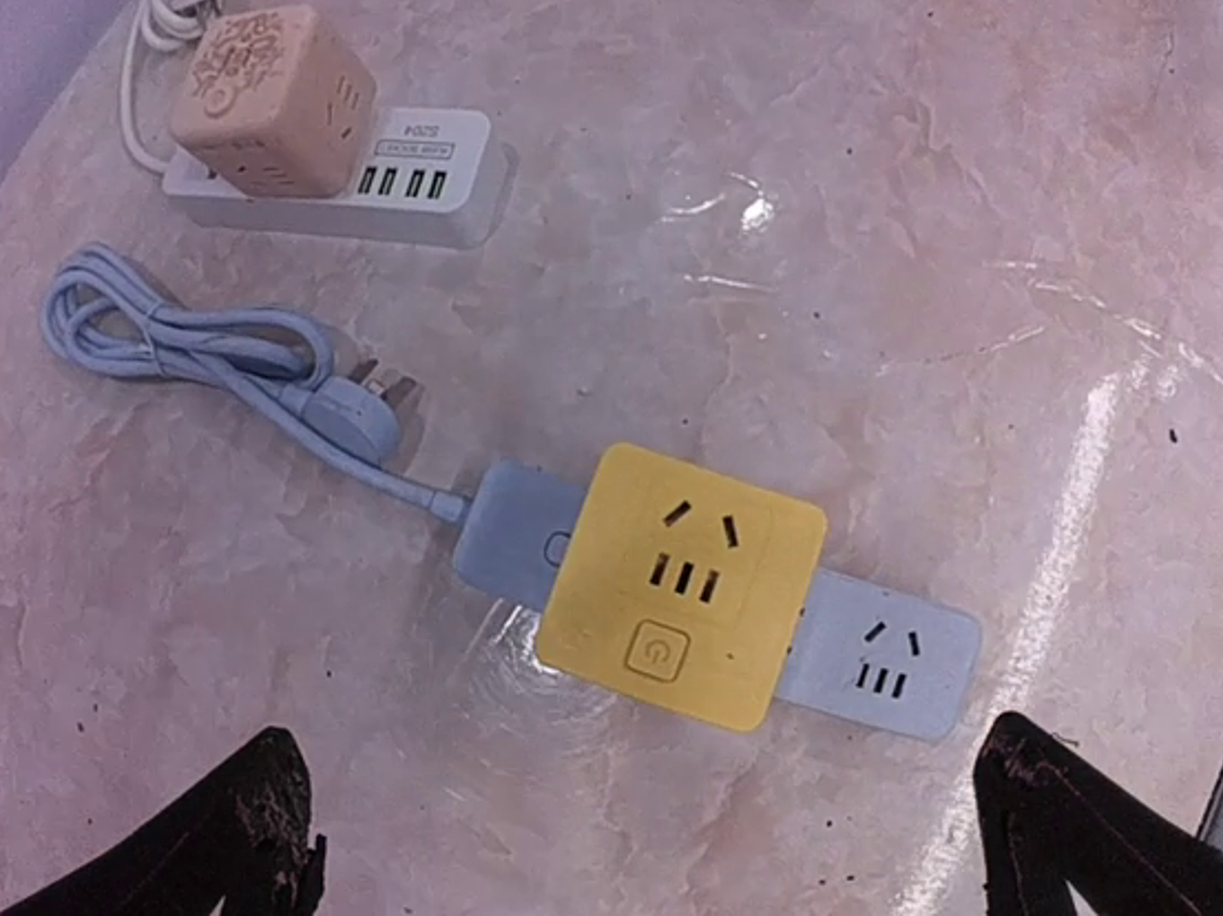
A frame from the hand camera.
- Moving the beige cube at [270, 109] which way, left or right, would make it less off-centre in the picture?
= right
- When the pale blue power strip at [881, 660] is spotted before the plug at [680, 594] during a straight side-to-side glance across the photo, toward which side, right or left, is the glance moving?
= left
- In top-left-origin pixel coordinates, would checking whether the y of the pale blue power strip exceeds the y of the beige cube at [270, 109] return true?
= yes
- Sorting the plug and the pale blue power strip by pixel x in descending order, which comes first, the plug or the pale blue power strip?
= the pale blue power strip
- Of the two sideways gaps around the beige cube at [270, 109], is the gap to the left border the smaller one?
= yes
